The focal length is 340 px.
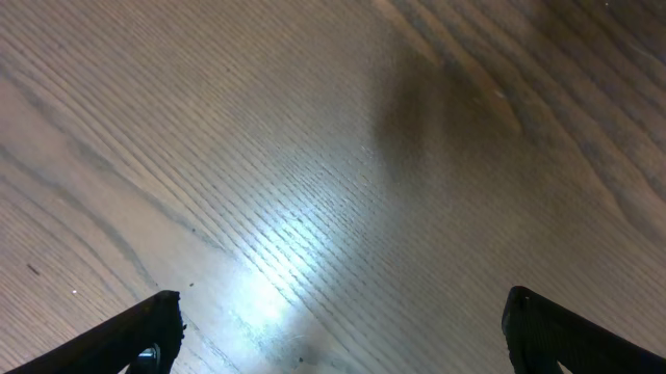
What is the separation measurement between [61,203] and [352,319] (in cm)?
23.5

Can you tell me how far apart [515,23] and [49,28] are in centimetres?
30.5

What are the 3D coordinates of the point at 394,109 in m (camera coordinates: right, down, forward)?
(0.036, -0.047, 0.204)

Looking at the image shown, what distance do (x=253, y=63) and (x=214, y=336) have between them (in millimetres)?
196

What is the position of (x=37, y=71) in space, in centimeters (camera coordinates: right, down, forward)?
(-21.4, -8.4, 24.1)

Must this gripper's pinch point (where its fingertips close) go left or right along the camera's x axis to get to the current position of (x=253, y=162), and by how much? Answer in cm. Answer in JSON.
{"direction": "left", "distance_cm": 5.3}

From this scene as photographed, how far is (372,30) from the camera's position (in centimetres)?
19.9

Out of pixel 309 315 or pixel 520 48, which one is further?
pixel 309 315

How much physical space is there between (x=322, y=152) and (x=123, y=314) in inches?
6.02

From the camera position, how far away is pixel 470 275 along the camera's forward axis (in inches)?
8.33

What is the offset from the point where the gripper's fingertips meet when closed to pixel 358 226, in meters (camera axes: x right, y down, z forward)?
(0.016, -0.008, 0.124)

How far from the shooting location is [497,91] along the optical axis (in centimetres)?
19.3

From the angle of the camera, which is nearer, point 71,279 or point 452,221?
point 452,221

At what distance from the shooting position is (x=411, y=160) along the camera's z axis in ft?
0.679

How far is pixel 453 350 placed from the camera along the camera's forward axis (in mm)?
220

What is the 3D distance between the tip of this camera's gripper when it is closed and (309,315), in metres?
0.150

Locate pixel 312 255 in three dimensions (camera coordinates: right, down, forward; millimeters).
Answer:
(-15, 45, 227)

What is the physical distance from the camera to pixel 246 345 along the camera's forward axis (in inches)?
9.69

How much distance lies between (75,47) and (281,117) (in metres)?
0.157

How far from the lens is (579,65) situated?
7.23 inches

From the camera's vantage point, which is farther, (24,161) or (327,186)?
(24,161)

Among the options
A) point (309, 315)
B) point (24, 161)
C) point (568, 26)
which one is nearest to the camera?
point (568, 26)

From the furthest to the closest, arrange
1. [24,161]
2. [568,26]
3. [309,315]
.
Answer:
[24,161]
[309,315]
[568,26]

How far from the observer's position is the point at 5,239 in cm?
27.0

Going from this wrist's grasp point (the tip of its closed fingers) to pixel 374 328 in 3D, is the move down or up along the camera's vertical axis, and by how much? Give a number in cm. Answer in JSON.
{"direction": "down", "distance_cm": 6.2}

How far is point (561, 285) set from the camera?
0.203 metres

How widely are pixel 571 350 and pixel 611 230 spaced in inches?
6.65
